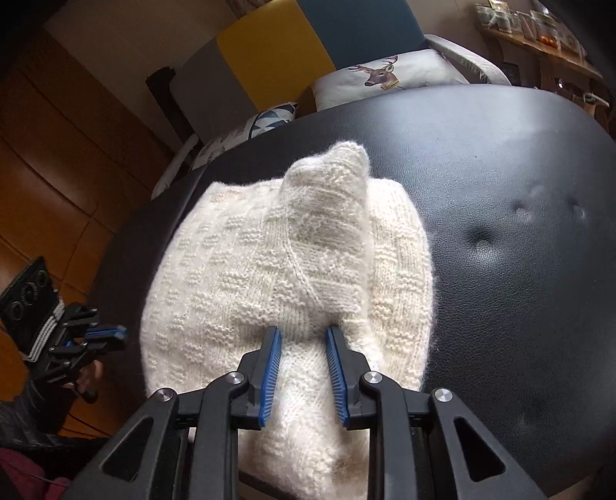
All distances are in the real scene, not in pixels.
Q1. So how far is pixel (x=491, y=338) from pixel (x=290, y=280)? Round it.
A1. 14 cm

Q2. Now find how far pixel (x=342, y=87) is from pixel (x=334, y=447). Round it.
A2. 82 cm

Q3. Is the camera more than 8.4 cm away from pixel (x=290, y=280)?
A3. Yes

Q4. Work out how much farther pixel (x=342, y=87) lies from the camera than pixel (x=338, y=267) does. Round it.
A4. 45 cm

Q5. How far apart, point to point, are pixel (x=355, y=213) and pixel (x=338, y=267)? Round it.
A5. 3 cm

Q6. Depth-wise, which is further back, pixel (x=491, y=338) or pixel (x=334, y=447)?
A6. Pixel (x=491, y=338)

